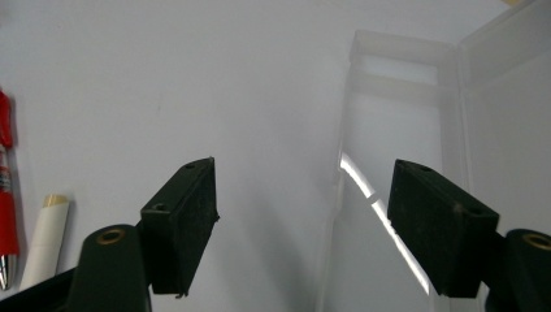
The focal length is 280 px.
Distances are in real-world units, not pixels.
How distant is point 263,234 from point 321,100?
0.10 meters

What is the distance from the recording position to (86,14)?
0.24 meters

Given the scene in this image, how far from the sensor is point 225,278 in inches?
5.85

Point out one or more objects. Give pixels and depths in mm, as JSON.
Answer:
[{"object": "box", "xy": [404, 130], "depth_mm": 191}]

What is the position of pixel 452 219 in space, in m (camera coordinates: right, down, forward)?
(0.044, 0.016, 0.070)

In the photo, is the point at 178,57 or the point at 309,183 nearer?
the point at 309,183

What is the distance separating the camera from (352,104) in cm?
20.0

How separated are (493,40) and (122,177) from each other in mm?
297

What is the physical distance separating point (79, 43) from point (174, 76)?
0.09 metres

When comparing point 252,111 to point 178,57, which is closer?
point 252,111

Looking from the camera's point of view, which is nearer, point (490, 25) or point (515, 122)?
point (515, 122)

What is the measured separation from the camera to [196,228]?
0.08 metres

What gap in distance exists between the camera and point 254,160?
0.18 m

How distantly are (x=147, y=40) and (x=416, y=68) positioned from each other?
0.21m

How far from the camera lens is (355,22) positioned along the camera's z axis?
0.779ft

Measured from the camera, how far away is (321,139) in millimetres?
187

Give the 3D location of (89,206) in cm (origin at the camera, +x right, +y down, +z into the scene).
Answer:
(-10.9, 3.0, 16.5)

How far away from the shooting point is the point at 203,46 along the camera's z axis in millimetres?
224
